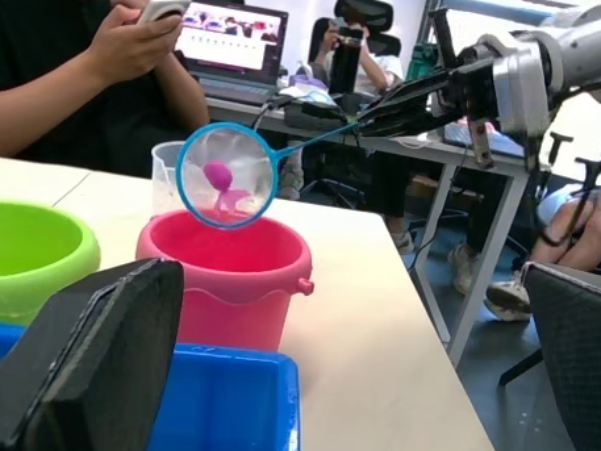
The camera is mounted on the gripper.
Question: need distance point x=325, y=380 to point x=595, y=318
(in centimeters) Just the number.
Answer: 33.4

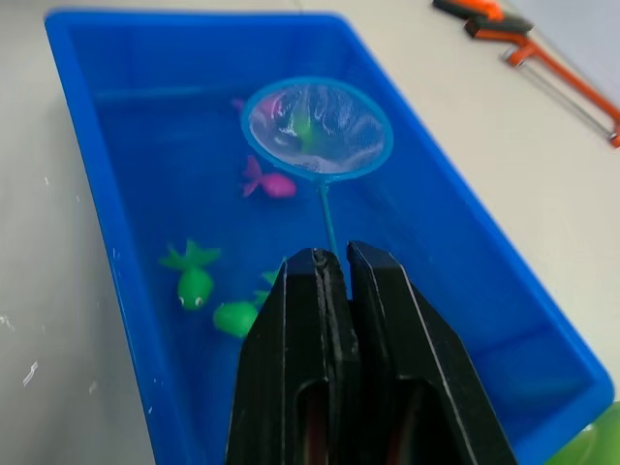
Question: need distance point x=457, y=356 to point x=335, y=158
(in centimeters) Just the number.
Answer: 14.8

